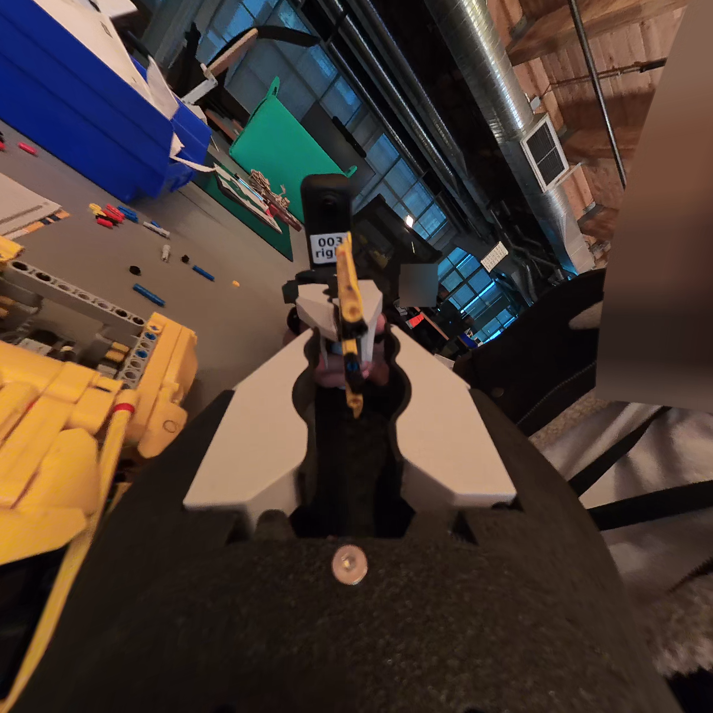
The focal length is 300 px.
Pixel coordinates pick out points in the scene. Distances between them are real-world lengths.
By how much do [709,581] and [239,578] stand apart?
291 millimetres

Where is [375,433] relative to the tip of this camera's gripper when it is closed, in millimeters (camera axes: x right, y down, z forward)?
(21, 96, 164)

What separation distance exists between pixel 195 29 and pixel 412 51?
10.894 feet

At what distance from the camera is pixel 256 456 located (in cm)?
7.2

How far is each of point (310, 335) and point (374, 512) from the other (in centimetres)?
17.0

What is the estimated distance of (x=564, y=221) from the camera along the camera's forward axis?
3768 millimetres

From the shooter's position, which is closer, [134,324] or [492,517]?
[492,517]

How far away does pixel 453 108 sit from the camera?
4361 millimetres

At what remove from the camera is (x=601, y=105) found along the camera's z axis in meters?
2.424

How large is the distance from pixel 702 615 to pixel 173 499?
0.284m

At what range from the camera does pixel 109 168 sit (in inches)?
12.00

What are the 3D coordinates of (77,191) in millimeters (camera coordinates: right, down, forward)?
(-261, -154, 280)

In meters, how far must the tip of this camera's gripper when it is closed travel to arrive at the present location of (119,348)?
0.133

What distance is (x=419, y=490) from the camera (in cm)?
6.9

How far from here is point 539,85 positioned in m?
3.372

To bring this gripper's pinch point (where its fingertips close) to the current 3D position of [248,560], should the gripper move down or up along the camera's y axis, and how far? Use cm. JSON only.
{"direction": "down", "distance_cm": 4.9}

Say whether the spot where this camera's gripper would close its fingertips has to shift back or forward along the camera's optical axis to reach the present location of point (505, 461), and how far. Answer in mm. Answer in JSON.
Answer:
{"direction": "back", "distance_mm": 81}

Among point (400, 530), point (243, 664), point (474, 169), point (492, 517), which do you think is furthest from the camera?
point (474, 169)

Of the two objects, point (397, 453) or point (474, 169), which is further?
point (474, 169)

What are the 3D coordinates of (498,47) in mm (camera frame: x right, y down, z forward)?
(1291, -2802, 2711)

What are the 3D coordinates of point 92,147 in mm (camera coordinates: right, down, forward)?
(-259, -204, 293)

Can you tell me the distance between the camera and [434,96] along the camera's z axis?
176.12 inches

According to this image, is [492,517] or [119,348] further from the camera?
[119,348]

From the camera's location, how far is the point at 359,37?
4426 millimetres

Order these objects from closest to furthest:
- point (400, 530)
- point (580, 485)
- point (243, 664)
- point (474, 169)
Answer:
point (243, 664) → point (400, 530) → point (580, 485) → point (474, 169)

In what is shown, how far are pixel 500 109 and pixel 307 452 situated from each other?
420.0cm

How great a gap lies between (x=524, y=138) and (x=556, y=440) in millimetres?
3927
